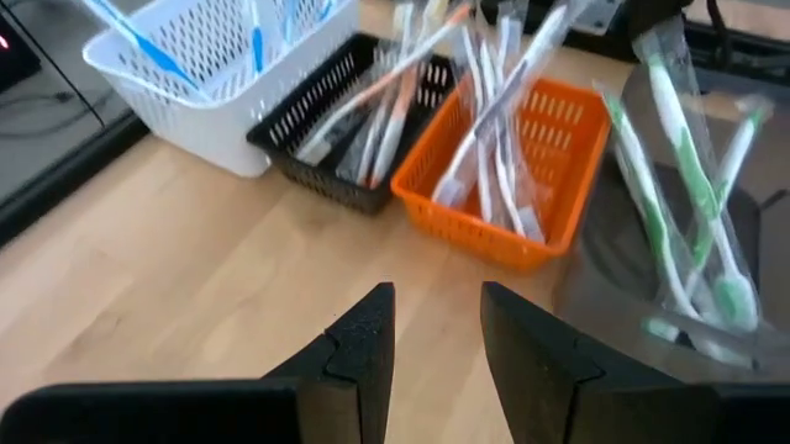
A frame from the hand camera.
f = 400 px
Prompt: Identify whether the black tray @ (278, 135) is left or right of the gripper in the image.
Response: Left.

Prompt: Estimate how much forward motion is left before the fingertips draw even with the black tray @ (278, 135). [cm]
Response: 21.4 cm.

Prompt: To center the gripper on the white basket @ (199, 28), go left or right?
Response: Left.

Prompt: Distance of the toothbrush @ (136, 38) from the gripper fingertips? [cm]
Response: 33.8 cm.

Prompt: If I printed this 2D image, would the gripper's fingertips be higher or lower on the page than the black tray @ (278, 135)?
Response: Lower.

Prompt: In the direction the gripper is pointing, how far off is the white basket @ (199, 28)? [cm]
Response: 31.1 cm.

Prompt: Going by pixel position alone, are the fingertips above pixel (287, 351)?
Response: Yes.

